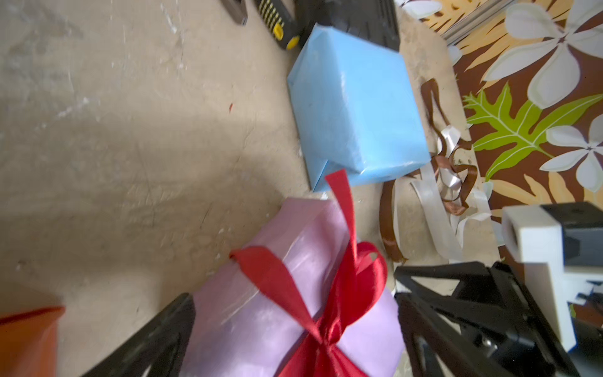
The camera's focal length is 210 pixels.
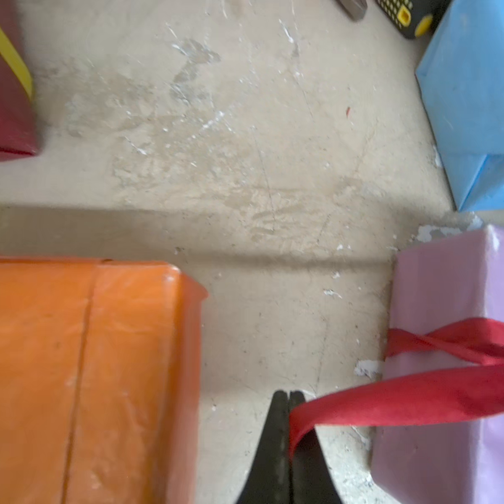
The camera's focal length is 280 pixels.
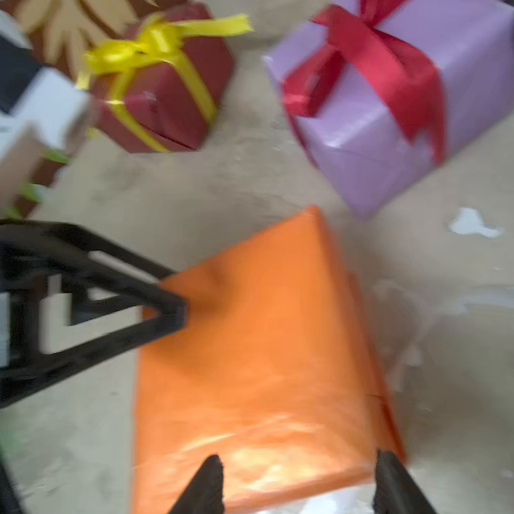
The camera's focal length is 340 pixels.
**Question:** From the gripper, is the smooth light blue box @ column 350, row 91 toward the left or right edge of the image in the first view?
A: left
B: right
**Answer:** B

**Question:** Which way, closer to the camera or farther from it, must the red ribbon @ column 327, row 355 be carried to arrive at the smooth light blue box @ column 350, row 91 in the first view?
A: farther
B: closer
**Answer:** A

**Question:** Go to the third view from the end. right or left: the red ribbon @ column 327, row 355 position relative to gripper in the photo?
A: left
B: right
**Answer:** B

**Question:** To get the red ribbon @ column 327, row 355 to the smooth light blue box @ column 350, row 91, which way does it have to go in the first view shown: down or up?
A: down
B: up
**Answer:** B

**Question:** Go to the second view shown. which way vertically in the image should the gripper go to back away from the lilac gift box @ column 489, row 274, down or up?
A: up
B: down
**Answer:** B

